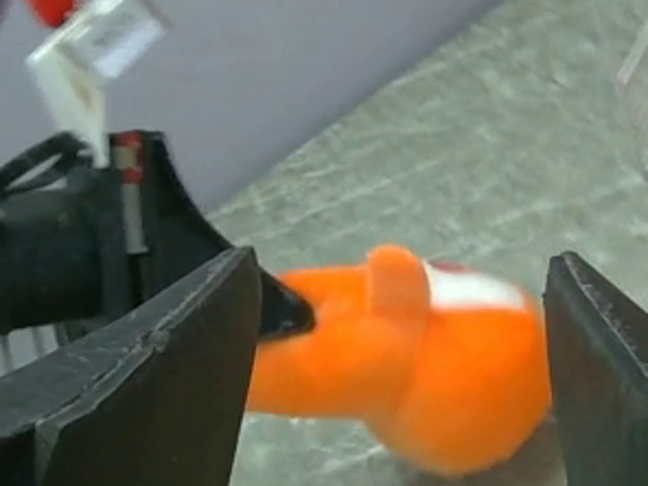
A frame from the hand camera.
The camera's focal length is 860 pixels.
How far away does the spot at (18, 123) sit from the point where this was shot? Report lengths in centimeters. 70.9
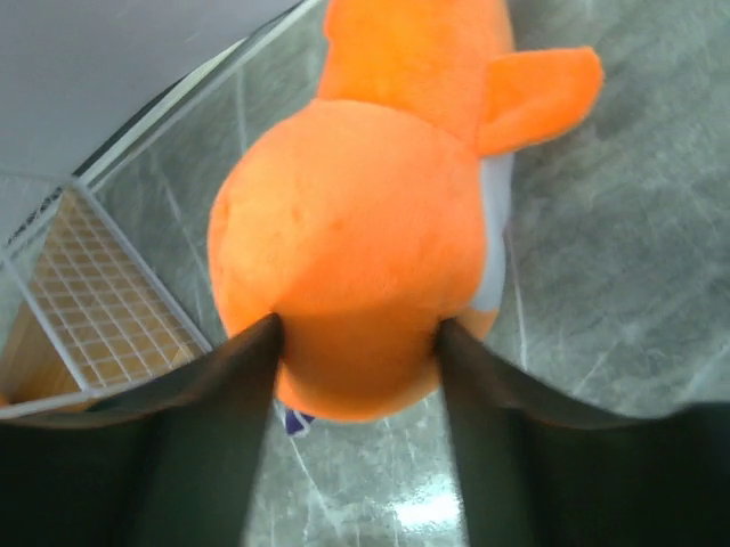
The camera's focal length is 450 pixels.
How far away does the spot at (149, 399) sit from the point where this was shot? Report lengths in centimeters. 7.8
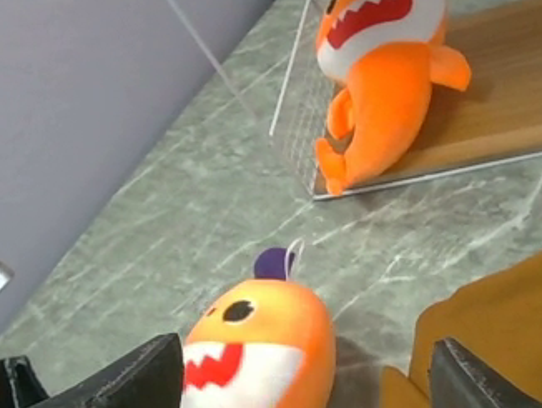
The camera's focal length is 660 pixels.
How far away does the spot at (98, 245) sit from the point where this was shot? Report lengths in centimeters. 73.5
